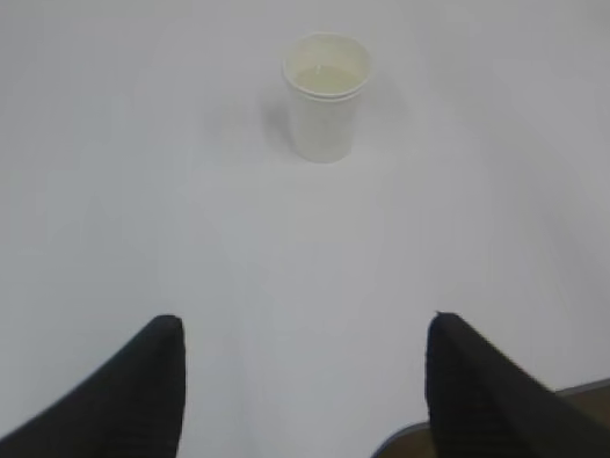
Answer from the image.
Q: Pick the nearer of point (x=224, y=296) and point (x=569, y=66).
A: Point (x=224, y=296)
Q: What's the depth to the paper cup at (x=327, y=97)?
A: 15.8 inches
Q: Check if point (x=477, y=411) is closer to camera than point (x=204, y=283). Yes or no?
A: Yes
